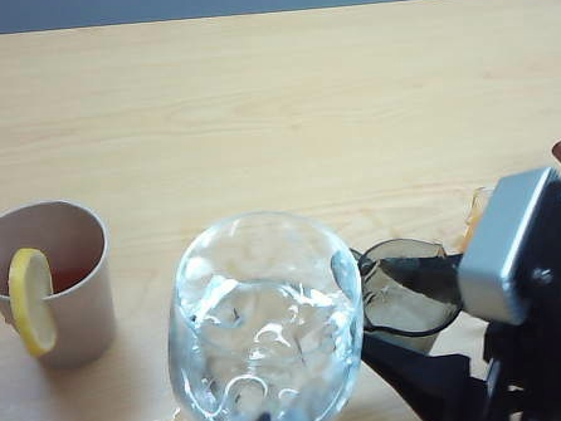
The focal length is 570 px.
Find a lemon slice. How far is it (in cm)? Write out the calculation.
Pixel: (29, 273)
Edge pixels: (27, 247), (36, 355)
Apparent size = √((36 − 27)² + (355 − 247)²) = 108 px
True size ≈ 5.6 cm
Depth = focal length × true size / apparent size = 570 × 5.6 / 108 = 29.6 cm
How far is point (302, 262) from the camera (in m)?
0.204
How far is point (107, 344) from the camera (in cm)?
38.6
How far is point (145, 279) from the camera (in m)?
0.431
